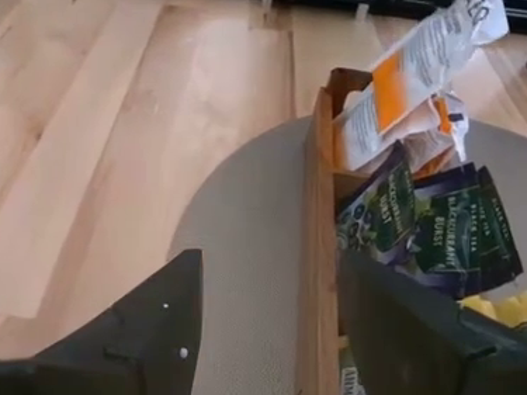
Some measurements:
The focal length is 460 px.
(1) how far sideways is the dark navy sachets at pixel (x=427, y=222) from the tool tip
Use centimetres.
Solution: Right 8.3 centimetres.
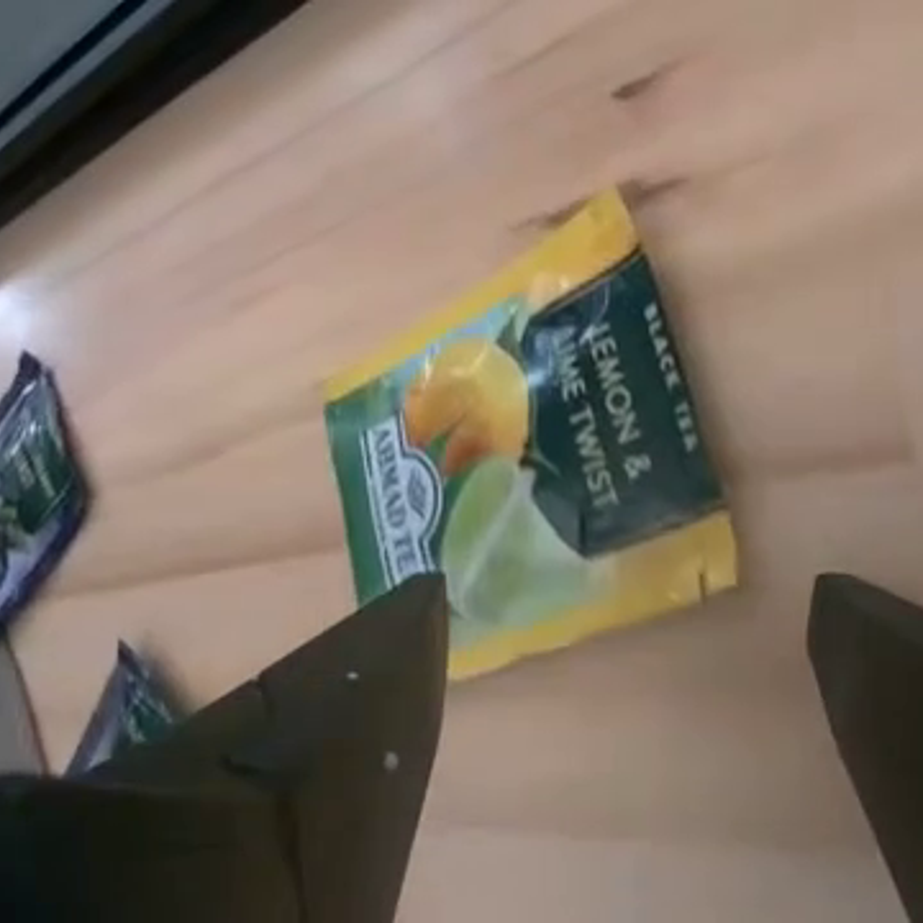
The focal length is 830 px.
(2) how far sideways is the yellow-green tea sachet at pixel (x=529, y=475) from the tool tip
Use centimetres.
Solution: Left 1.6 centimetres.
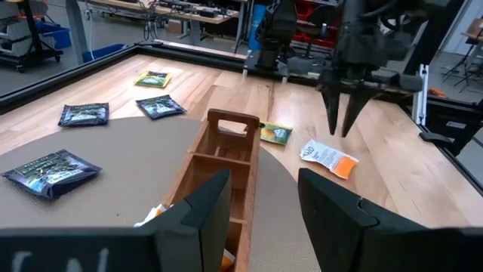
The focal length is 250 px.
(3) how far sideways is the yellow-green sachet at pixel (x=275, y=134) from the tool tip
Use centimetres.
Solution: Right 4.4 centimetres.
